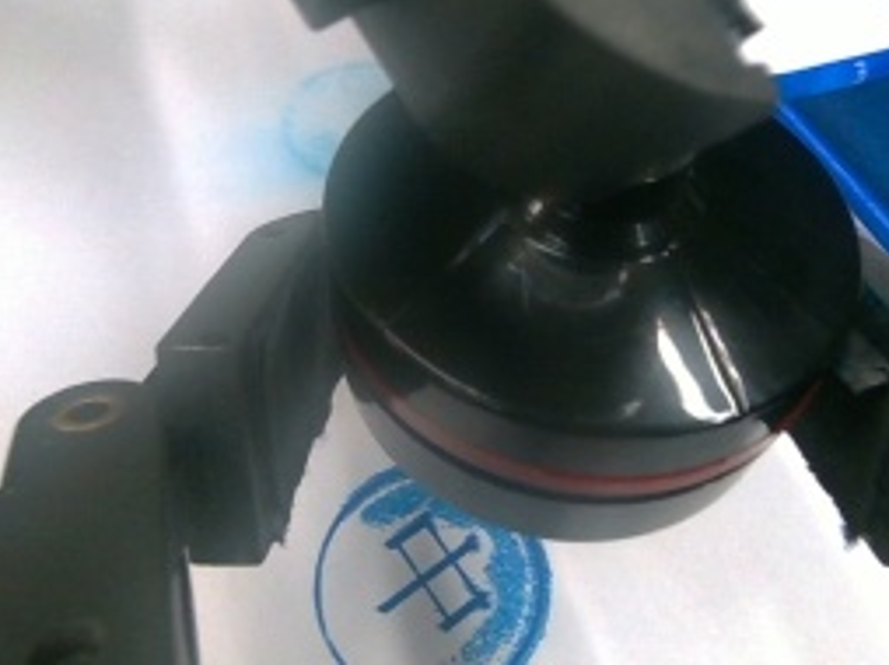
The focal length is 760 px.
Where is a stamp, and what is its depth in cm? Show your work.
Position in the image: (432, 586)
Edge pixels: (316, 566), (547, 566)
Apparent size = 547 - 316 = 231 px
Real size ~ 4.1 cm
Depth = focal length * real size / apparent size = 760 * 4.1 / 231 = 13.5 cm
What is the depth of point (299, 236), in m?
0.087
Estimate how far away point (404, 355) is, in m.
0.072
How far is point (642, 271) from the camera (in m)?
0.075
